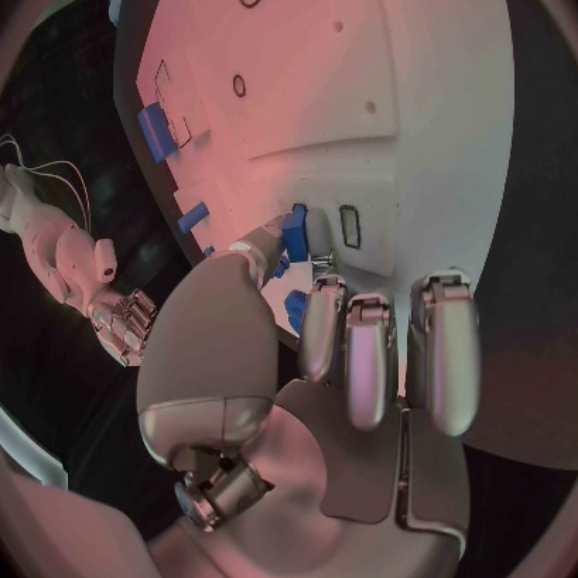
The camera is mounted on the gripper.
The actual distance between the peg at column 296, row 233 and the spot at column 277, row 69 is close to 78 millimeters.
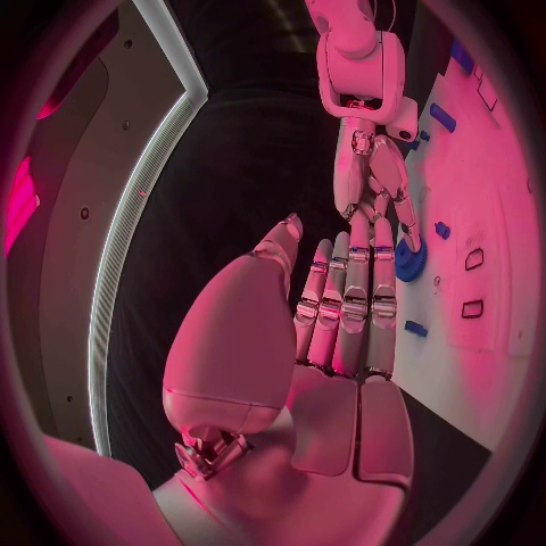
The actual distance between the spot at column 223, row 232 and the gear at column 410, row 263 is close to 636 millimeters.
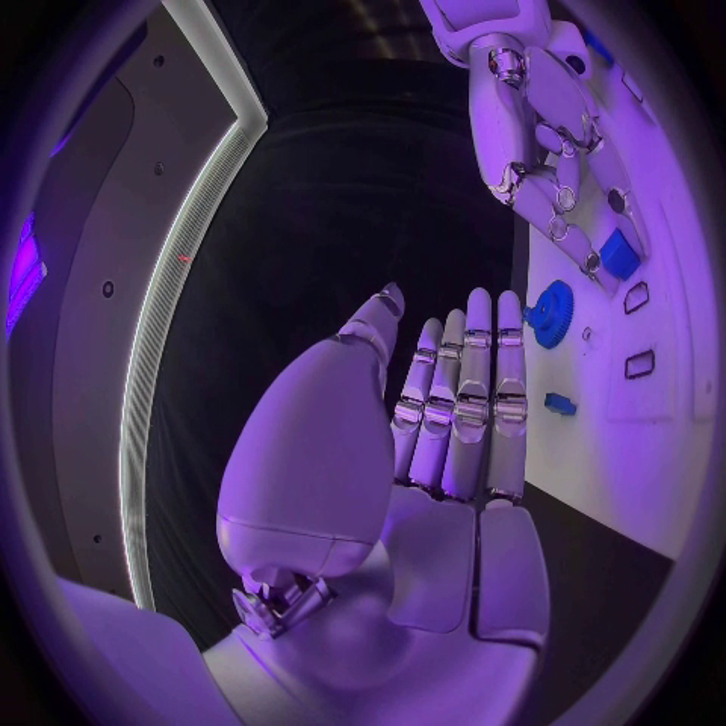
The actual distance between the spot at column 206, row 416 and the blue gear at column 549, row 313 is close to 989 millimeters.
